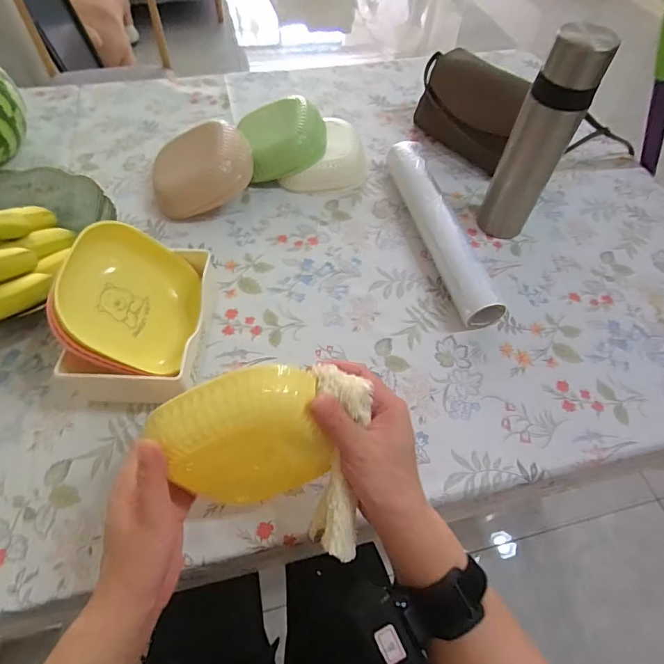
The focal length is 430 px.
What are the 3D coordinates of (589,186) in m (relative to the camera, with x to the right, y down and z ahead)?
(0.400, -0.226, 0.662)

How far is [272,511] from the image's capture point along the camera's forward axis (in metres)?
0.39

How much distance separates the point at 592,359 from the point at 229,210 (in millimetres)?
503

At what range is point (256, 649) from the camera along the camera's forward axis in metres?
0.55

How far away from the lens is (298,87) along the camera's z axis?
784 mm

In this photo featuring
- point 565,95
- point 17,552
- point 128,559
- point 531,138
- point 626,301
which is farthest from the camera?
point 626,301

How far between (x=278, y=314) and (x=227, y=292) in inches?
2.73

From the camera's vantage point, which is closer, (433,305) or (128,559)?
(128,559)

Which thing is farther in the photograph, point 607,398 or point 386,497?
point 607,398

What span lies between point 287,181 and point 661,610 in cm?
129.7

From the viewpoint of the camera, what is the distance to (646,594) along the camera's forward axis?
41.25 inches

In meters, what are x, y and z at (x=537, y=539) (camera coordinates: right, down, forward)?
(0.518, 0.524, 1.075)

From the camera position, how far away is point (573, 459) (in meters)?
0.43

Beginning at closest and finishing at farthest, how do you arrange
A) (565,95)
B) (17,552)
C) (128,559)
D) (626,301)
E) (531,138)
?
1. (128,559)
2. (17,552)
3. (565,95)
4. (531,138)
5. (626,301)

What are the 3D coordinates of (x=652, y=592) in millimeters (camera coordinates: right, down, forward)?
(787, 640, 1047)

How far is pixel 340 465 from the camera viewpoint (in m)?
0.32

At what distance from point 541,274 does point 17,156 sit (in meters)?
0.77

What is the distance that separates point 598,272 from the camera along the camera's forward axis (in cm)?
57.4

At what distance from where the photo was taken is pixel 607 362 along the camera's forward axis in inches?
19.37

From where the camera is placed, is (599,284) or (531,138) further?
(599,284)

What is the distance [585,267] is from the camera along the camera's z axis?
1.904 feet

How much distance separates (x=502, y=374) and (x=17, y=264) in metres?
0.52

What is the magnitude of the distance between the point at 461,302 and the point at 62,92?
0.78 metres
